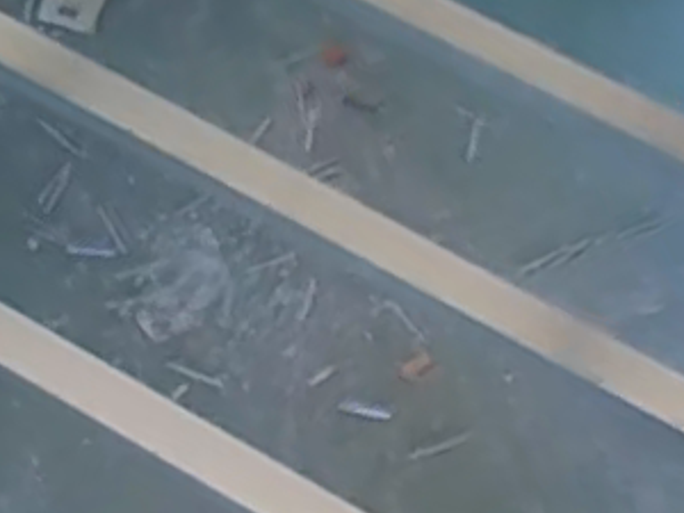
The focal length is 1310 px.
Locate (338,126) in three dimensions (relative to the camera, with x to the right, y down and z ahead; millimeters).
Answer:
(-3, -118, 1188)

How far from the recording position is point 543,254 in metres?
1.225

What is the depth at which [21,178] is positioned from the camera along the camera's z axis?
3.699 ft

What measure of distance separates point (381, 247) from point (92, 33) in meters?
0.651

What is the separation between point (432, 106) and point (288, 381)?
10.76 inches

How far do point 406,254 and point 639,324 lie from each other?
62.3 centimetres

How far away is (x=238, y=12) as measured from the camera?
3.926 feet

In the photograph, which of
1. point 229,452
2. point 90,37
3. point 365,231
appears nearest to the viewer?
point 229,452

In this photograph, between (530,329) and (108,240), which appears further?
(108,240)

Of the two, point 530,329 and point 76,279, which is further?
point 76,279

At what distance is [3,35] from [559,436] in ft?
1.954

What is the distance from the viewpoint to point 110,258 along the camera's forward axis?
1119mm

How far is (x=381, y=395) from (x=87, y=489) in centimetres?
25.4

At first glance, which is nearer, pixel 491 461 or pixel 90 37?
pixel 491 461

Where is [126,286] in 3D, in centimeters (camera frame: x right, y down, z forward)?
(-18.5, 2.6, 111.8)

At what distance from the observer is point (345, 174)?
1.202 metres

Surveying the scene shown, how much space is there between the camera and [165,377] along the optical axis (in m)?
1.114

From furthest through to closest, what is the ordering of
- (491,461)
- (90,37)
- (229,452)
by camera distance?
(90,37) → (491,461) → (229,452)

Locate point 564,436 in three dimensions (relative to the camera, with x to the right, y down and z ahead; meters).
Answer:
(0.176, 0.143, 1.065)

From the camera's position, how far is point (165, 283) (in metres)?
1.107

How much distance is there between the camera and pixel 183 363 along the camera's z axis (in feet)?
3.653

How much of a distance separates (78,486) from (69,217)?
0.743ft

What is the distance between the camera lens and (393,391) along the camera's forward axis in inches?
42.98
